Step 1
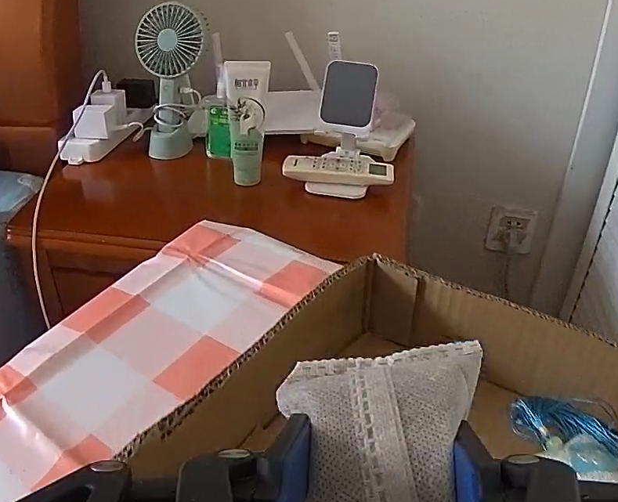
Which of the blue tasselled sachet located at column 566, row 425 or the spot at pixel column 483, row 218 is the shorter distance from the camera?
the blue tasselled sachet located at column 566, row 425
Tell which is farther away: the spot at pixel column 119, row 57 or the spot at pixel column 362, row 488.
the spot at pixel column 119, row 57
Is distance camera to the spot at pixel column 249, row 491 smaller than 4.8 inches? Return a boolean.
true
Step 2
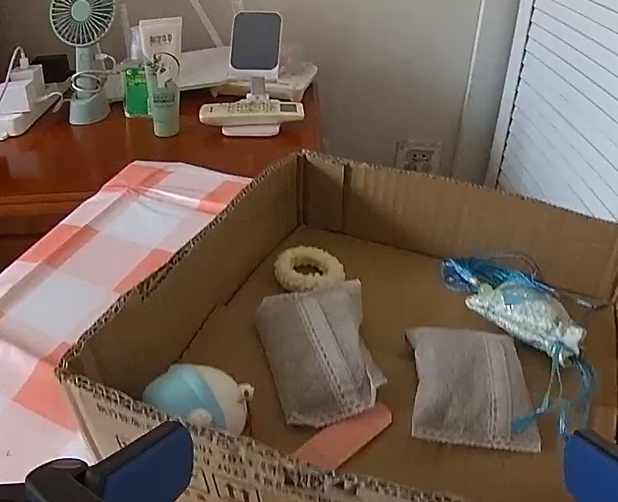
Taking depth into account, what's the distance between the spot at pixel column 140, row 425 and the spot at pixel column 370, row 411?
4.8 inches
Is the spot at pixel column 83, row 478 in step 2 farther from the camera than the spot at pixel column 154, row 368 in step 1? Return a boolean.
false
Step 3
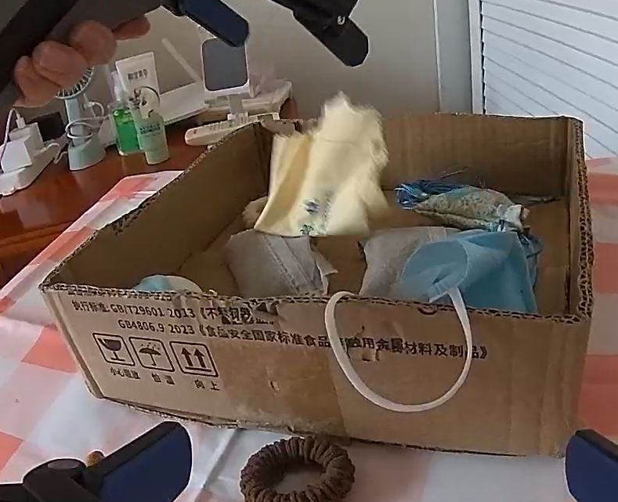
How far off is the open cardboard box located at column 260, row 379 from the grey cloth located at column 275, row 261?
4.0 inches
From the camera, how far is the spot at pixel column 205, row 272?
14.8 inches
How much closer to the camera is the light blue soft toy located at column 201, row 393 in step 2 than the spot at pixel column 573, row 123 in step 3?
4.8 inches
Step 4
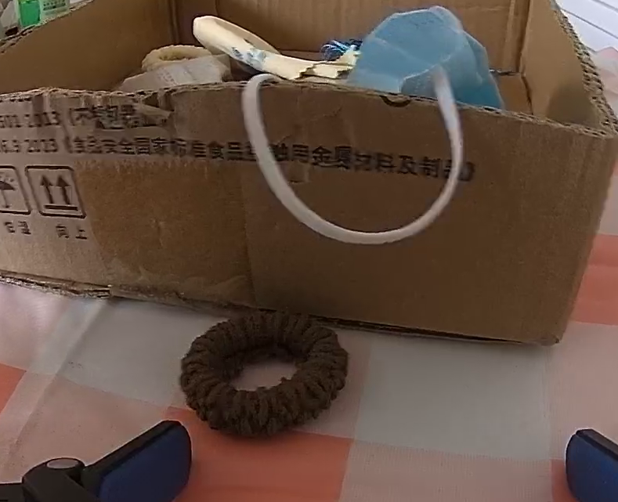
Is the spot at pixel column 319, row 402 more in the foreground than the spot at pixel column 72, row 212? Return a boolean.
true
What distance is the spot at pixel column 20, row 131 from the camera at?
6.6 inches
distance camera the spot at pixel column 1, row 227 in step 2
25.4 inches
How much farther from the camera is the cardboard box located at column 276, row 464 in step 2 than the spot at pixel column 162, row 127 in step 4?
1.7 inches
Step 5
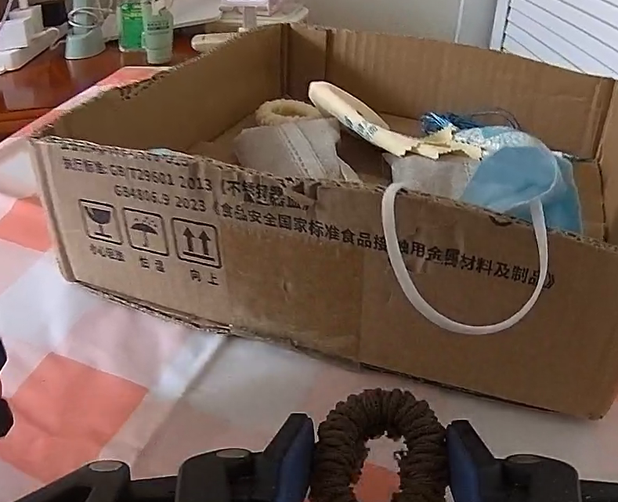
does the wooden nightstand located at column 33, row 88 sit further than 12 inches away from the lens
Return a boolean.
true
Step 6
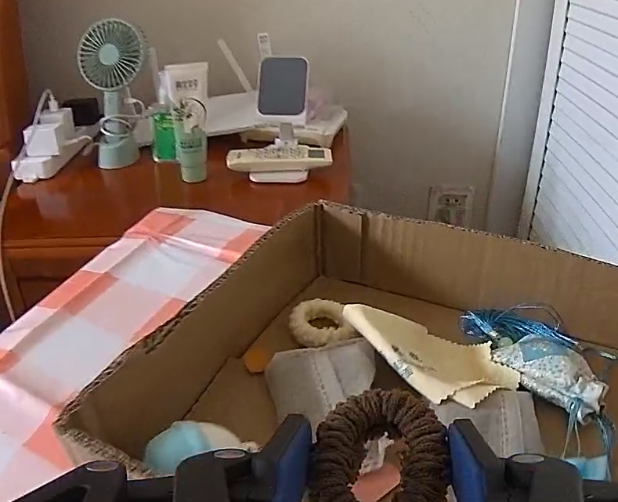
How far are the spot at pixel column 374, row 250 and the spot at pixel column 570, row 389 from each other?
6.7 inches
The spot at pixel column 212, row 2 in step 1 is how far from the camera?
34.8 inches
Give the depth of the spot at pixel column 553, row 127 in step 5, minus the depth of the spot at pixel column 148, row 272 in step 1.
-3.7 inches
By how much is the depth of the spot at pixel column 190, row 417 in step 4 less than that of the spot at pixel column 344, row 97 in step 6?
32.4 inches
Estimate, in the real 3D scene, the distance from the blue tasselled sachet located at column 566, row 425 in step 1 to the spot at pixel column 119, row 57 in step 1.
36.4 inches
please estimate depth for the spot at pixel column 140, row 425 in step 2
8.6 inches
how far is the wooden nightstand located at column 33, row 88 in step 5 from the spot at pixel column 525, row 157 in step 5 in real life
28.1 inches
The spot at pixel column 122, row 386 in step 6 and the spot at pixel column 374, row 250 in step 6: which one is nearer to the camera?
the spot at pixel column 122, row 386 in step 6
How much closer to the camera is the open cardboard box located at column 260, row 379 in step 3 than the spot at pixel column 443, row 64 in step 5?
5.6 inches
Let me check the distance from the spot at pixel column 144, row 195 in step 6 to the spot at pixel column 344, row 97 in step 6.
16.4 inches
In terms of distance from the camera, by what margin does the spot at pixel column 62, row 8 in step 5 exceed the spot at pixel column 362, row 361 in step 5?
25.1 inches
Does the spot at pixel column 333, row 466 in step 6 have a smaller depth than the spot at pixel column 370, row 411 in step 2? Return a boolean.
true
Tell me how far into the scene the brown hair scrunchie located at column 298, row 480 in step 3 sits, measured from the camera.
9.4 inches
